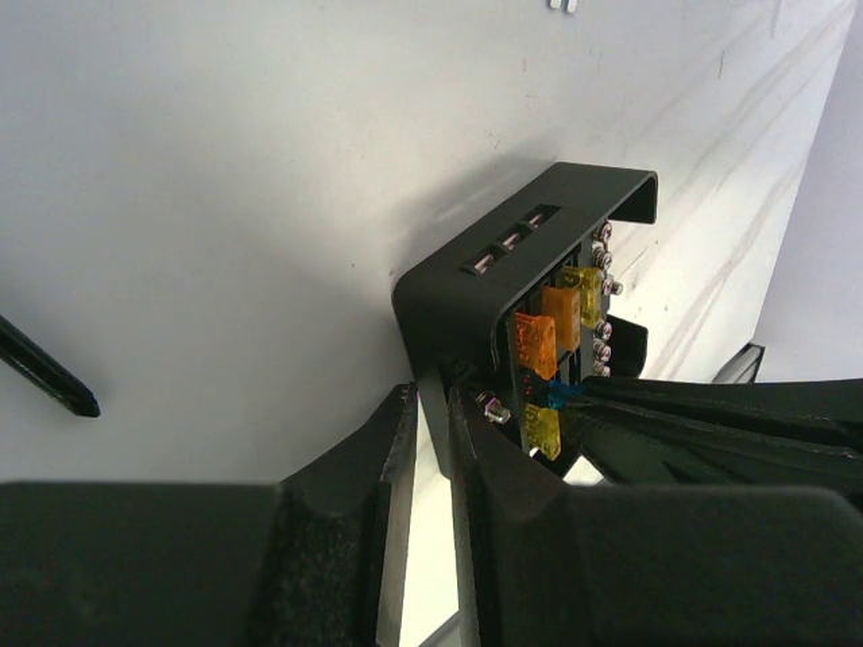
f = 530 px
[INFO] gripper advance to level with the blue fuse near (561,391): 0.010 m
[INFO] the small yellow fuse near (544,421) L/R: right
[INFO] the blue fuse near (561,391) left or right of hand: right
